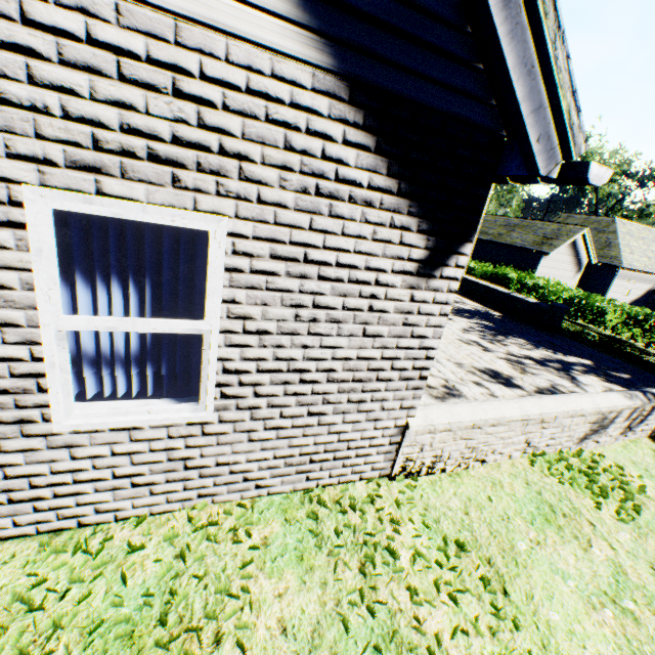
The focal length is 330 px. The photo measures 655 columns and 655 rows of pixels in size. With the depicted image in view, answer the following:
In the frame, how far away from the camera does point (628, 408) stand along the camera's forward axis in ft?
17.1

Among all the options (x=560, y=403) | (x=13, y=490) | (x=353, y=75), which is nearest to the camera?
(x=353, y=75)

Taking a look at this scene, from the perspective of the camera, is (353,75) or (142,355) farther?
(142,355)

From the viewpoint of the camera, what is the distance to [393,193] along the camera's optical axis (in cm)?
246

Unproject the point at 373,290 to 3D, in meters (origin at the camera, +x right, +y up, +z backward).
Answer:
(0.38, 0.31, -2.73)

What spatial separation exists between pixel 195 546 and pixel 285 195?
278 cm

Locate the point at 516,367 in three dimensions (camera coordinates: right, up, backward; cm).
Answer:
(451, -96, -782)

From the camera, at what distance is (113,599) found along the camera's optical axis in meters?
2.17

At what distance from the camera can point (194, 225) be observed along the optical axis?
208 cm

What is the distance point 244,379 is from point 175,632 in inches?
64.9

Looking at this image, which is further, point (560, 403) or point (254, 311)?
point (560, 403)

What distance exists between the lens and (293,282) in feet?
8.08

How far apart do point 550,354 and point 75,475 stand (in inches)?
421

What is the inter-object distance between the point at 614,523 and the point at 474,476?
5.06 feet

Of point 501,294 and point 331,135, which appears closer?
point 331,135

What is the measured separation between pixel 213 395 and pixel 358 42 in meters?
2.59

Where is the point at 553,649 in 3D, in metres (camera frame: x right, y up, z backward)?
(1.74, -2.48, -2.52)

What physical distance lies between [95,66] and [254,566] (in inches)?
132

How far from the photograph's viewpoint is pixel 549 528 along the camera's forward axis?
353 cm

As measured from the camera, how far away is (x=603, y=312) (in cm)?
1788

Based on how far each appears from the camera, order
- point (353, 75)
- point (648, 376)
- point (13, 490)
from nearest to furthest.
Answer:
point (353, 75) → point (13, 490) → point (648, 376)

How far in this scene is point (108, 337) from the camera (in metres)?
2.51

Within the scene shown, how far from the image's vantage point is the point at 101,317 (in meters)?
2.12
